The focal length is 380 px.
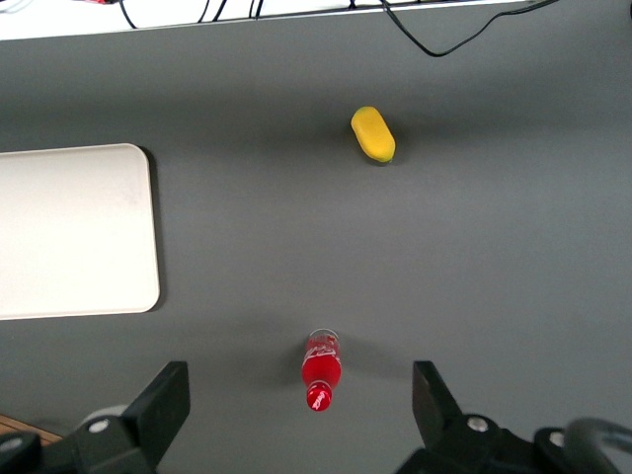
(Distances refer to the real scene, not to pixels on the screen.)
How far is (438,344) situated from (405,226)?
19.3 centimetres

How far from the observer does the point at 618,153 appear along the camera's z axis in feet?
1.878

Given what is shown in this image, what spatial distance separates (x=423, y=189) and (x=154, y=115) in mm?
435

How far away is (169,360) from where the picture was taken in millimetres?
613

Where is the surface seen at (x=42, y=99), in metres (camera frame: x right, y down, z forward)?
(-0.442, -0.220, 0.599)

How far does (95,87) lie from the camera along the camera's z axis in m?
0.595

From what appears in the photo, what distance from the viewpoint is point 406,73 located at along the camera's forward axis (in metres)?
0.578

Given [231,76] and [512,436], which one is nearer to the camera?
[512,436]

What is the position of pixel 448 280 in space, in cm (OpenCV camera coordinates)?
(19.9, 6.8, 59.1)

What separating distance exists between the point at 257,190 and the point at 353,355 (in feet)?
0.990

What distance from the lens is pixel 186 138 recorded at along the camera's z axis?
0.594m

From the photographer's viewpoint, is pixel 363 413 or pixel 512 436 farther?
pixel 363 413

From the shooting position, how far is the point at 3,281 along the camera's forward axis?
24.25 inches

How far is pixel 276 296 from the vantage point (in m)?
0.601

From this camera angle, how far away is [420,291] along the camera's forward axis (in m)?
0.593

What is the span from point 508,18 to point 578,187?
10.93 inches

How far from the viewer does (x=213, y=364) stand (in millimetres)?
611

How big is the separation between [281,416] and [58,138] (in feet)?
1.872

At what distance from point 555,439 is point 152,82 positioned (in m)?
0.663

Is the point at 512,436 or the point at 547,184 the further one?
the point at 547,184

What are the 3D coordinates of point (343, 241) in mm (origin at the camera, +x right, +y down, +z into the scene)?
(35, 6, 593)
